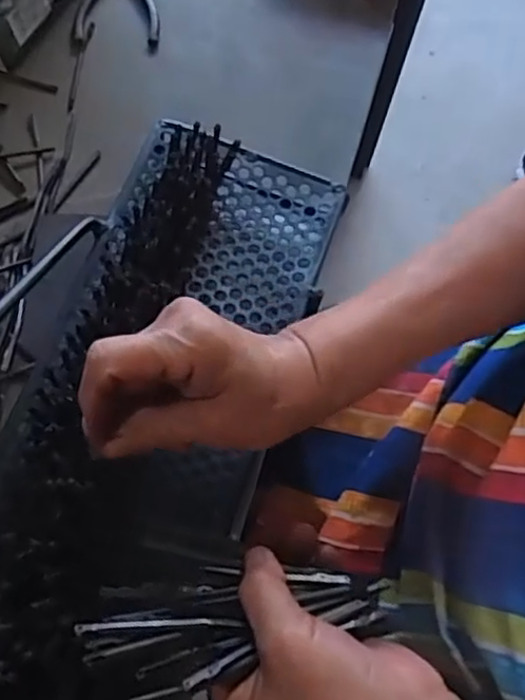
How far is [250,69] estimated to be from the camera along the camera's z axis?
0.623 meters

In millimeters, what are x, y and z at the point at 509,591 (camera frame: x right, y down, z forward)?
(113, 111, 335)

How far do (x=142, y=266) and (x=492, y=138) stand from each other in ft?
3.527

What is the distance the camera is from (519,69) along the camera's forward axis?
148.8 centimetres

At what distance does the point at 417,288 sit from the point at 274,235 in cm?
14.5

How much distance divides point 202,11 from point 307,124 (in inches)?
6.19

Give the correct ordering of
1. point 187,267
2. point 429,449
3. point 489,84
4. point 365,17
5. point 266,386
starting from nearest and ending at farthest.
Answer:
point 266,386
point 429,449
point 187,267
point 365,17
point 489,84

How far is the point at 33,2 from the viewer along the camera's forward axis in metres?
0.582

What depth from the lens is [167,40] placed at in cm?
62.2

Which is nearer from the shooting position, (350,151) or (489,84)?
(350,151)

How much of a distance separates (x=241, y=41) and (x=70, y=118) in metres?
0.178

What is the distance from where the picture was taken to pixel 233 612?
0.323 m

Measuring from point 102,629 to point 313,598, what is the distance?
0.104 m

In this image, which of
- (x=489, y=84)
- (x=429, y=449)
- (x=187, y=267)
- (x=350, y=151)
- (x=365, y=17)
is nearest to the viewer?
(x=429, y=449)

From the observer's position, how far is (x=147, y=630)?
1.015ft

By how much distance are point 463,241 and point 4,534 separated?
0.282m

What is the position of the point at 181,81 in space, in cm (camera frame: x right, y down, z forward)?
(-7.5, -24.7, 61.3)

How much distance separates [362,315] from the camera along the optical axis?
1.167 ft

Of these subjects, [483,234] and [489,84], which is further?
[489,84]

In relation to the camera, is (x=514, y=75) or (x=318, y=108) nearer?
(x=318, y=108)

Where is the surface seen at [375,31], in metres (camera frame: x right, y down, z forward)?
(0.105, -0.300, 0.643)

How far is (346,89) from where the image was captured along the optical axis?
62.3 centimetres

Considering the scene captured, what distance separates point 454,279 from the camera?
0.347 m
